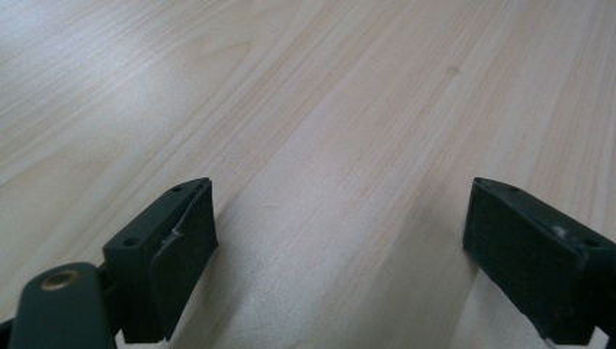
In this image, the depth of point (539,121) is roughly 127 millimetres.
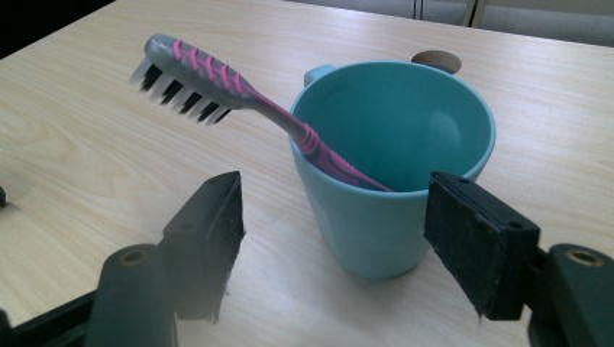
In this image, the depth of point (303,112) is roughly 157 millimetres.
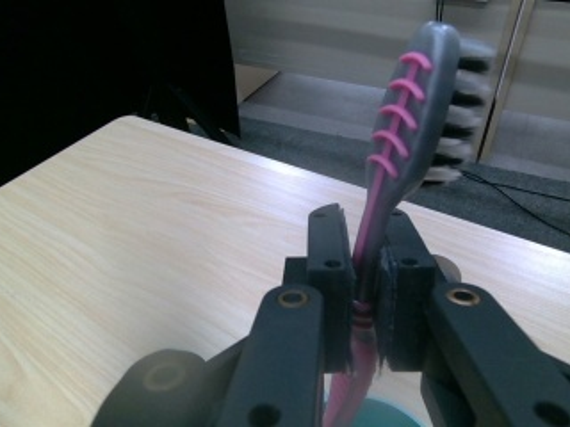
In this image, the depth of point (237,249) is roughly 419 millimetres.
